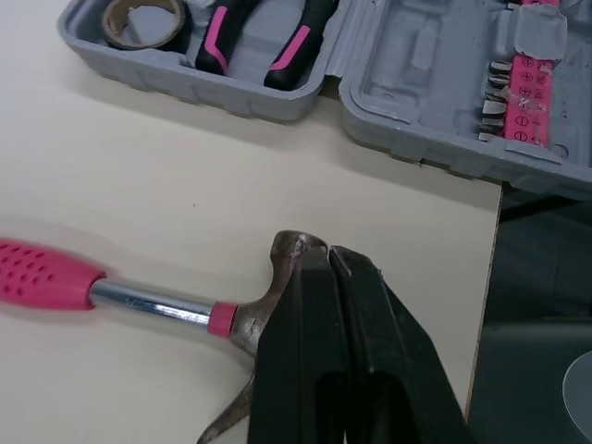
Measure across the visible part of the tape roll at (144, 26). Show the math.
Real size ≈ 3.9 cm
Endpoints: (102, 26), (191, 26)
Size in pixels = 191 - 102 = 89 px
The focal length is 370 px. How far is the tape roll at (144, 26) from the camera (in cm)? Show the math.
Depth = focal length * real size / size in pixels = 370 * 3.9 / 89 = 16.2 cm
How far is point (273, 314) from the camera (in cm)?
6.9
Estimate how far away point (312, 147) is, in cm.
16.1
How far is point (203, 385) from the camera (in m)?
0.13
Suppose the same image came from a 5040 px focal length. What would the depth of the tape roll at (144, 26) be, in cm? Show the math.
Depth = focal length * real size / size in pixels = 5040 * 3.9 / 89 = 220.9 cm
